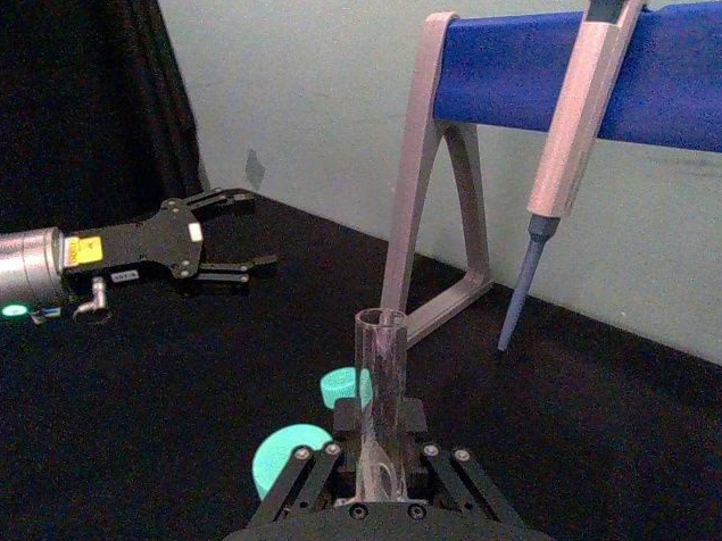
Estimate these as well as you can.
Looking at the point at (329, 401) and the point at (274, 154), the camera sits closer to the point at (329, 401).
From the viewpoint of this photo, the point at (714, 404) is 336 millimeters away.
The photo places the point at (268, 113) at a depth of 706 millimeters.
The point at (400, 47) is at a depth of 482 millimeters.
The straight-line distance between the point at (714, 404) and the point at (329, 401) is 311 millimeters.
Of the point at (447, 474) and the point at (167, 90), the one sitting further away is the point at (167, 90).
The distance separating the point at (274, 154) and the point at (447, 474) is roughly 688 millimeters.
